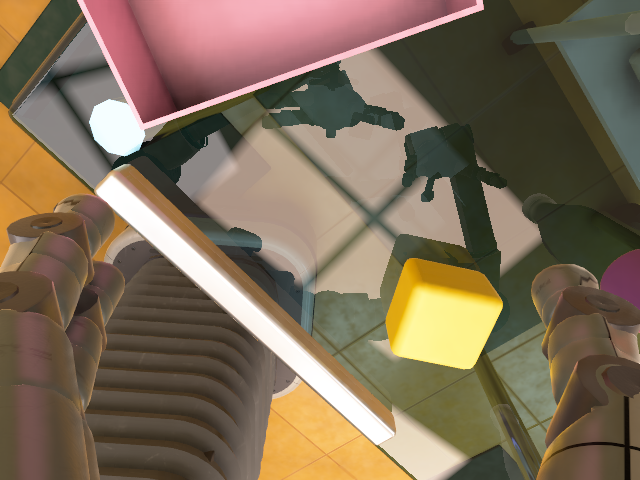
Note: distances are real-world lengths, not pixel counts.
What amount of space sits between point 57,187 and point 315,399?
101.9 cm

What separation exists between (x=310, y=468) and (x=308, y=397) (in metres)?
0.359

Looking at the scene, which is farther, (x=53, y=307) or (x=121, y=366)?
(x=121, y=366)

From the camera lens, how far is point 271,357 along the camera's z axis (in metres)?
0.847

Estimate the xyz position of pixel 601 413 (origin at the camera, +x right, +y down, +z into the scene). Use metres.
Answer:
(0.048, 0.030, 0.068)

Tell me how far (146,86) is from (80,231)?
186mm

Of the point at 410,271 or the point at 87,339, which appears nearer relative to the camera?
the point at 87,339

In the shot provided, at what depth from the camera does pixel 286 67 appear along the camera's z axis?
27.2cm

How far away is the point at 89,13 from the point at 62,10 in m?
0.914

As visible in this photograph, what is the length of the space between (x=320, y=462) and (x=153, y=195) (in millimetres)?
1480

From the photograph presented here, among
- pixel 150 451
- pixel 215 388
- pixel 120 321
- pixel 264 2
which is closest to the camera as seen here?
pixel 264 2

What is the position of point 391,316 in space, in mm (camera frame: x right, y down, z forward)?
(59, 64, 331)

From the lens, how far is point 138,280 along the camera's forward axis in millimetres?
768

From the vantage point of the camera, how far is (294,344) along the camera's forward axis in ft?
1.108

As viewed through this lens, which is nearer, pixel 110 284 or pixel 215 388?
pixel 110 284

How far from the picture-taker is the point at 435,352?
30.8 cm

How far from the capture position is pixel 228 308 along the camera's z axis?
0.324m

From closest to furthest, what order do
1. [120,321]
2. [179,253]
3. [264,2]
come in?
1. [264,2]
2. [179,253]
3. [120,321]

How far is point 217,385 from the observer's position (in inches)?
21.37

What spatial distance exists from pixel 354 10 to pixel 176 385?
0.489m

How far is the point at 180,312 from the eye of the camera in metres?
0.670

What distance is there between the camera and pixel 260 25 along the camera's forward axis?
26.2cm

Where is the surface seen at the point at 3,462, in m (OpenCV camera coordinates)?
(-0.033, 0.023, 0.042)
